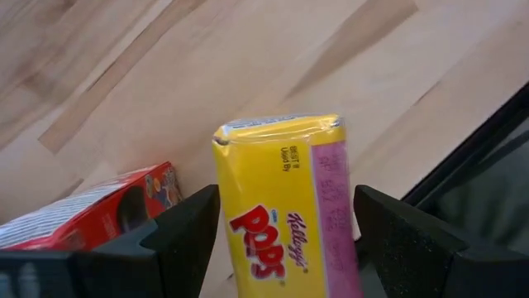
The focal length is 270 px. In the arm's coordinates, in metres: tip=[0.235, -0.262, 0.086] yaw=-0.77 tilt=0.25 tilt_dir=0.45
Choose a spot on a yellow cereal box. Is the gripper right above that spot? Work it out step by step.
Yellow cereal box: at (282, 156)
Going straight down, the gripper lands at: (290, 197)
Error right in the image: about -0.007 m
Error up in the image: about 0.020 m
Image right, in the arm's axes = (cos(yaw), sin(yaw)) = (cos(-0.77), sin(-0.77)) = (0.718, -0.696)
Image up, in the arm's axes = (-sin(yaw), cos(yaw)) = (0.696, 0.718)
Move = error right * image right + error up * image up = -0.007 * (0.718, -0.696) + 0.020 * (0.696, 0.718) = (0.009, 0.019) m
Target = tip + move = (0.235, -0.262) + (0.009, 0.019) = (0.244, -0.243) m
Length of the move = sqrt(0.009^2 + 0.019^2) = 0.021 m
Lined up (within 0.02 m)? 0.021 >= 0.02, so no
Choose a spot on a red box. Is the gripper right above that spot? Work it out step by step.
Red box: at (88, 218)
Going straight down, the gripper lands at: (290, 197)
Error right in the image: about -0.078 m
Error up in the image: about -0.004 m
Image right, in the arm's axes = (cos(yaw), sin(yaw)) = (cos(-0.77), sin(-0.77)) = (0.718, -0.696)
Image up, in the arm's axes = (-sin(yaw), cos(yaw)) = (0.696, 0.718)
Move = error right * image right + error up * image up = -0.078 * (0.718, -0.696) + (-0.004) * (0.696, 0.718) = (-0.059, 0.051) m
Target = tip + move = (0.235, -0.262) + (-0.059, 0.051) = (0.176, -0.211) m
Length of the move = sqrt((-0.059)^2 + 0.051^2) = 0.078 m
Lined up (within 0.02 m)? 0.078 >= 0.02, so no
